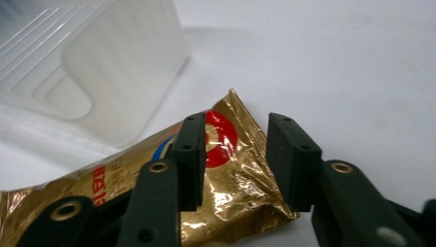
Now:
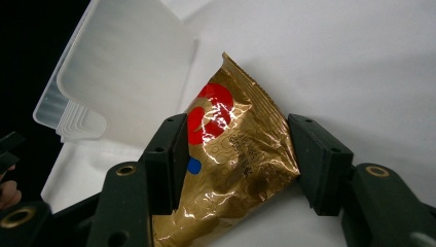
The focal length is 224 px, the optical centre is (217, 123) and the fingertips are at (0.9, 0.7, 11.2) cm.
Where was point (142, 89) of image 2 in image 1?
[133, 84]
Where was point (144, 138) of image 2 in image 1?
[116, 134]
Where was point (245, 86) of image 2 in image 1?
[248, 128]
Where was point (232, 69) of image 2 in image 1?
[238, 107]
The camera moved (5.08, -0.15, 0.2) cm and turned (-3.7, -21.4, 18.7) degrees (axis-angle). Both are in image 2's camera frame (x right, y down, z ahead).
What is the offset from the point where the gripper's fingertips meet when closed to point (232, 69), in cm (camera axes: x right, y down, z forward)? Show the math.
Same point in image 1: (238, 107)
Lens distortion: small
Corrected for the turn = (238, 107) rotated by (3.7, 21.4, -18.7) degrees = (319, 69)
Shift in x = 319 - 232 = 87 px
Pixels from centre = 319 - 217 = 102 px
Depth = (focal length * move right - pixels from centre * move ahead) / shift = (224 * 5.08 - 102 * 0.2) / 87 = (1137.92 - 20.4) / 87 = 1117.52 / 87 = 12.8 cm
Right of the camera = (x - centre x) * depth / focal length = (232 - 217) * 12.8 / 224 = 0.9 cm
Down from the camera = (y - centre y) * depth / focal length = (69 - 123) * 12.8 / 224 = -3.1 cm
Offset = (right, down, depth) - fingertips = (0.9, -3.1, 12.8) - (0.9, 0.7, 11.2) = (0.0, -3.8, 1.6) cm
If I closed now, would that point be between the fingertips? no
